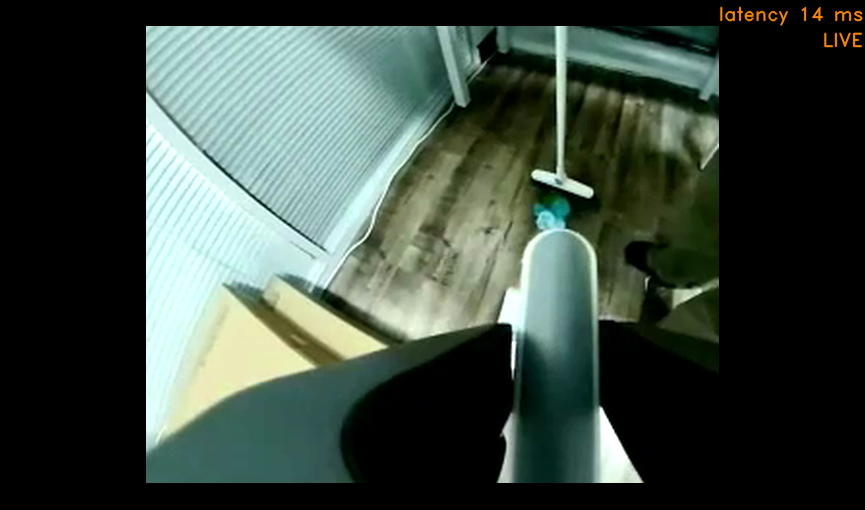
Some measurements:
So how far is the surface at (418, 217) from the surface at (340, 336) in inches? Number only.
19.1
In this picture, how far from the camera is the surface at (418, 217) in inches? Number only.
41.9
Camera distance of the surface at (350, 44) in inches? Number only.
30.0
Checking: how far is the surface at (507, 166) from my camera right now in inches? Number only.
40.5
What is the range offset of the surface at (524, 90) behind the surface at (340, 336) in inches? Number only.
15.7
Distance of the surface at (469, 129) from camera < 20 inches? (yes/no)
no
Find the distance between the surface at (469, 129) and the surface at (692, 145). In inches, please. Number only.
38.1
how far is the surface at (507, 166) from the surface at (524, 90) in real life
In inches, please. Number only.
17.6
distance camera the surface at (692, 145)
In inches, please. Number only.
31.7
